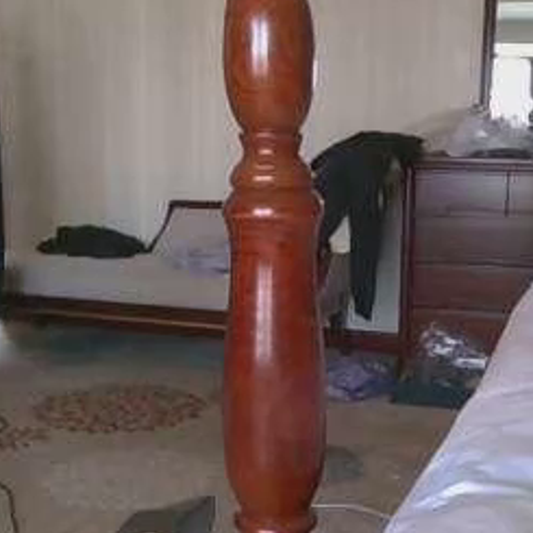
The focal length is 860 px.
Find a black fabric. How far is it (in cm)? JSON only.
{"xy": [81, 240], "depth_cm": 393.6}
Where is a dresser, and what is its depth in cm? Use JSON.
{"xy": [490, 222], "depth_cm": 323.2}
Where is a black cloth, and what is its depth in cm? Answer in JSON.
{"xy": [351, 168], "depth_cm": 299.4}
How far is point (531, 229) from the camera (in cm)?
319.0
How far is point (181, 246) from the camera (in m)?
3.73
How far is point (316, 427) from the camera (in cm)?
79.2
